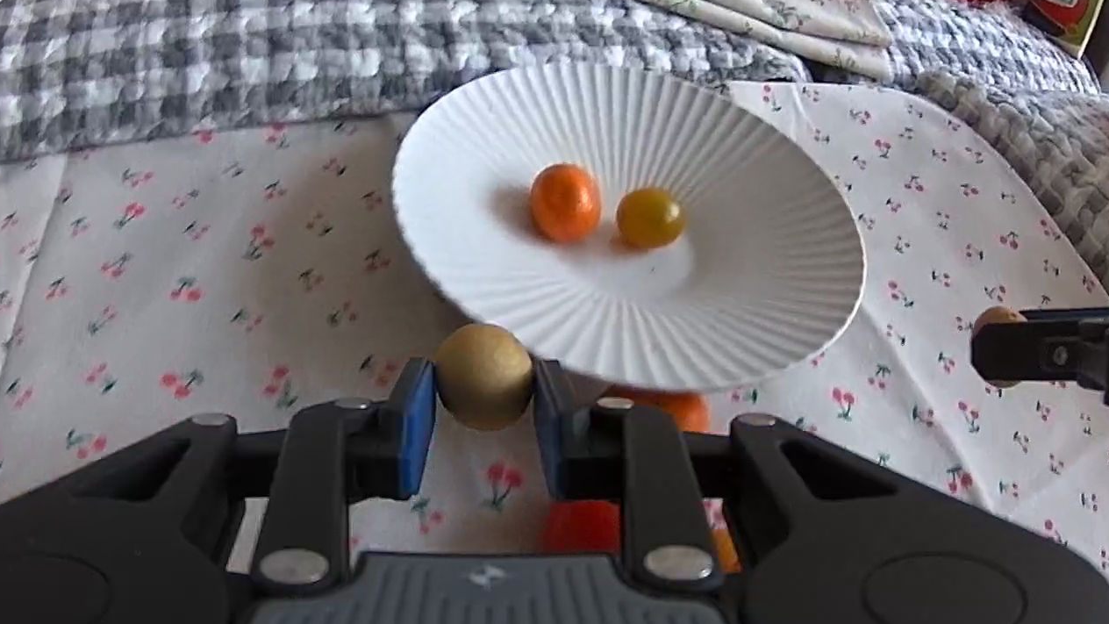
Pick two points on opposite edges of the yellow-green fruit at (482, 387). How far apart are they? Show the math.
True size ~ 2.3 cm
Edge pixels: (482, 325), (482, 429)
Apparent size = 429 - 325 = 104 px
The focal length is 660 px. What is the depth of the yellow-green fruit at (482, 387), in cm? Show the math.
Depth = focal length * true size / apparent size = 660 * 2.3 / 104 = 14.6 cm
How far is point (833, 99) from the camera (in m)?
0.402
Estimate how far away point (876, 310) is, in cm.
28.8
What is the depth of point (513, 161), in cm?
32.1
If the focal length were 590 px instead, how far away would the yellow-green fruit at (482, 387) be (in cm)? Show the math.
Depth = focal length * true size / apparent size = 590 * 2.3 / 104 = 13.0 cm
